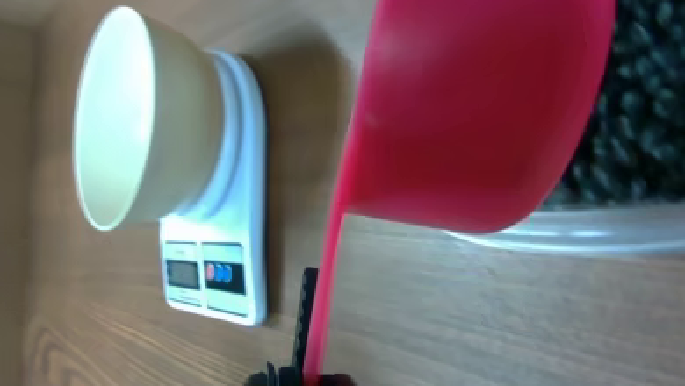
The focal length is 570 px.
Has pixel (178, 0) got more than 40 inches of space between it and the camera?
no
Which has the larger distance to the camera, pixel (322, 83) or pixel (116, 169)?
pixel (116, 169)
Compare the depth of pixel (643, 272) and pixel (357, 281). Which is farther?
pixel (357, 281)
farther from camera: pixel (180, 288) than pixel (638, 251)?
yes
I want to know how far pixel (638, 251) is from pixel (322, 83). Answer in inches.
9.1
